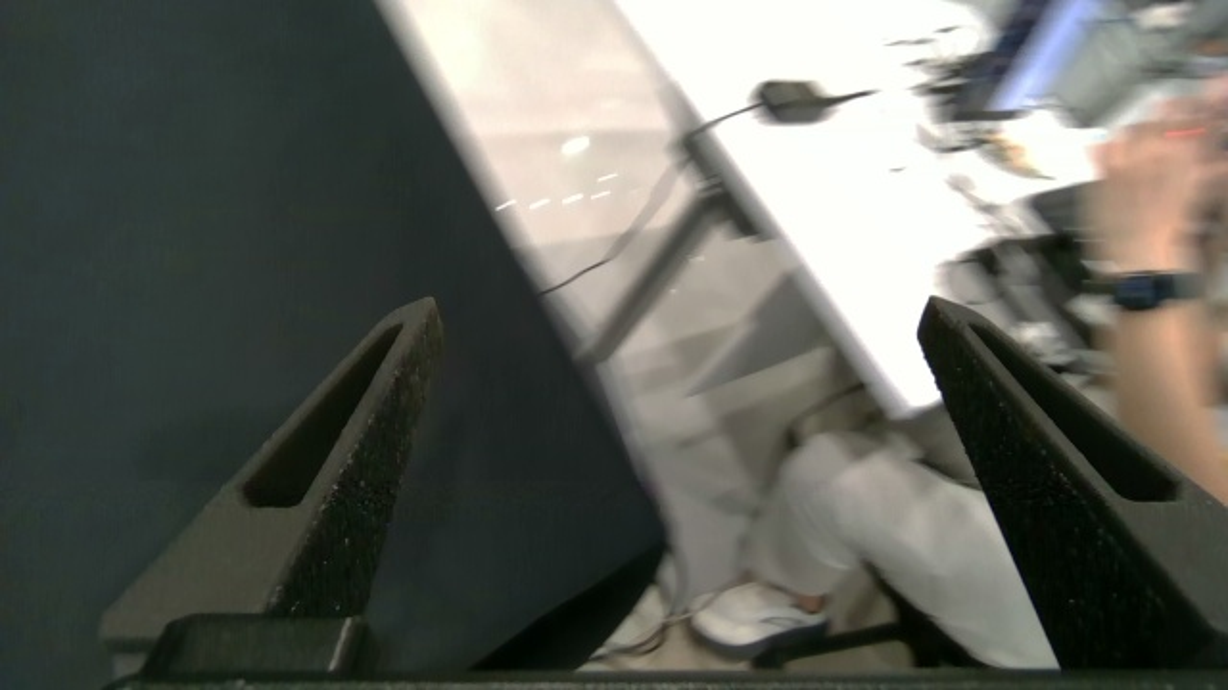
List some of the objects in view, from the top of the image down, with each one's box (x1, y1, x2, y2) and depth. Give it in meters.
1. computer monitor: [952, 0, 1103, 121]; 0.780 m
2. white desk: [616, 0, 1071, 418]; 0.681 m
3. black power adapter: [756, 80, 875, 125]; 0.699 m
4. black wristwatch: [1094, 272, 1203, 312]; 0.492 m

